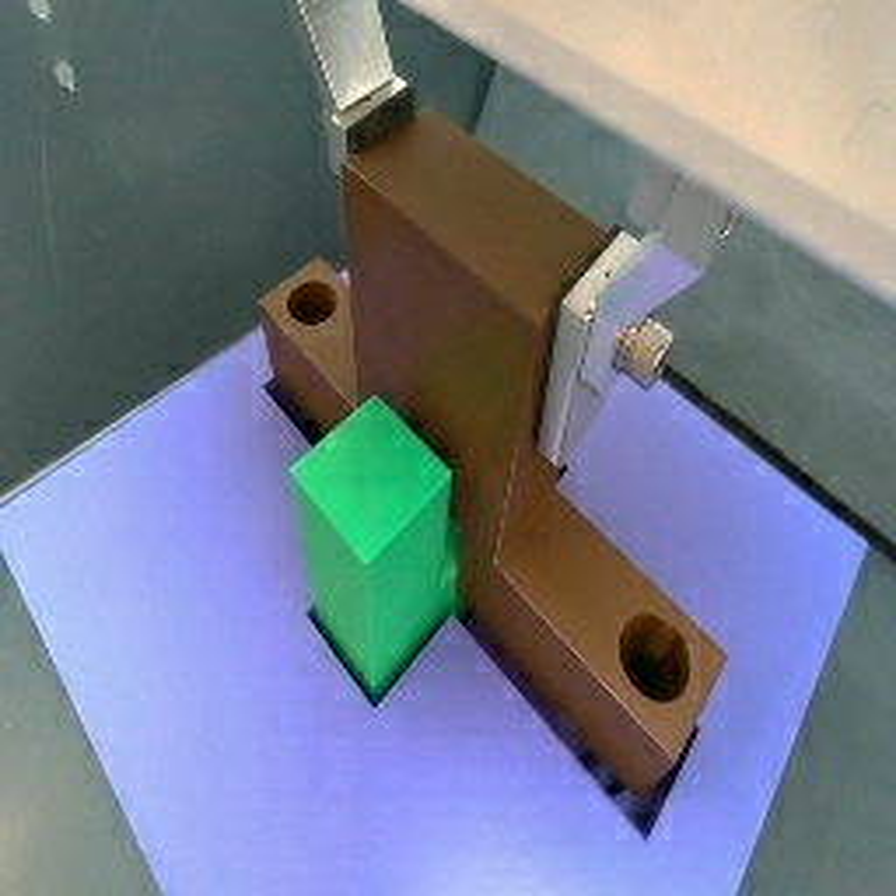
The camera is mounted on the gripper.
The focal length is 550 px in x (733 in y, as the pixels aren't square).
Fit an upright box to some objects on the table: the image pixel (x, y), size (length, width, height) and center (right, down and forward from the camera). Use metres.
green rectangular block: [372, 498], [0.033, 0.033, 0.053], [-0.020, 0.023, 0.158] m

